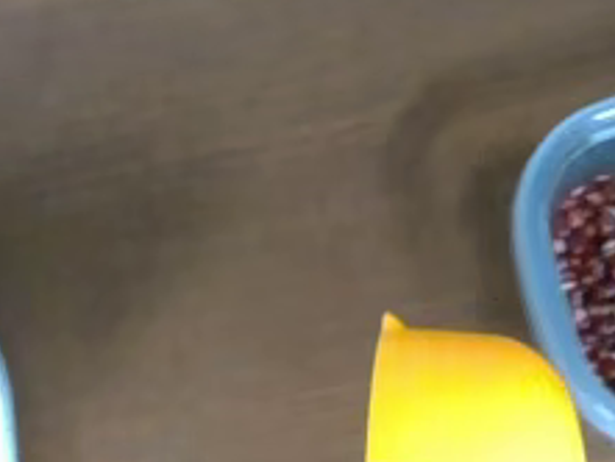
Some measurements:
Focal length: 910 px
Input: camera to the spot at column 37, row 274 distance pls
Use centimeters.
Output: 38.2 cm.
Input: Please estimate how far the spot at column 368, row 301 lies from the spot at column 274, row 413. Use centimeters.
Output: 5.6 cm.
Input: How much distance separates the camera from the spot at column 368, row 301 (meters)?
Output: 0.355 m.
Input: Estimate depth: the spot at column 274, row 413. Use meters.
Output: 0.347 m.
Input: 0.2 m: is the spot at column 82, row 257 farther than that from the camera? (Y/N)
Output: Y.
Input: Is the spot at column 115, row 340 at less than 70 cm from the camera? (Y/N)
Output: Y.
